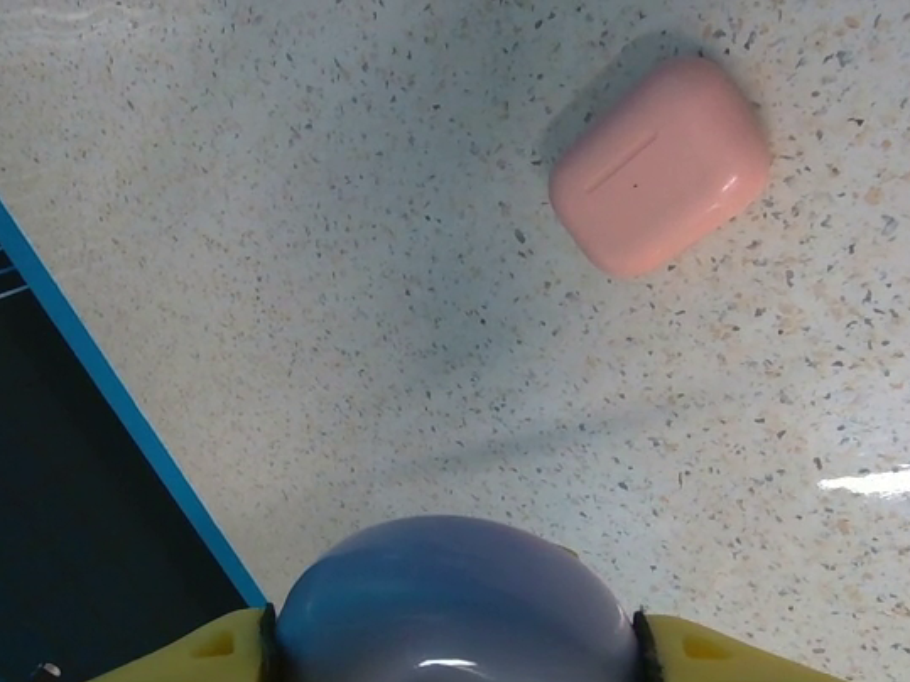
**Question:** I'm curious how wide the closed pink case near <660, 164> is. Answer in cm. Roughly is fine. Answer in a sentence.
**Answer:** The true width of the closed pink case near <660, 164> is 6 cm.

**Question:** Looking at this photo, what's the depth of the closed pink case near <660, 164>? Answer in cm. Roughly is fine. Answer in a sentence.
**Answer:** The closed pink case near <660, 164> appears at a camera distance of 18 cm.

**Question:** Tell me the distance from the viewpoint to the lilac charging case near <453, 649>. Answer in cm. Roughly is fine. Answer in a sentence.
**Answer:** From the viewpoint of this photo, the lilac charging case near <453, 649> is 7 cm away.

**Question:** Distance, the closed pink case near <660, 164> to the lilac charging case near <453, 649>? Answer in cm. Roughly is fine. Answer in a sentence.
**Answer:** A string stretched from the closed pink case near <660, 164> to the lilac charging case near <453, 649> would measure 15 cm.

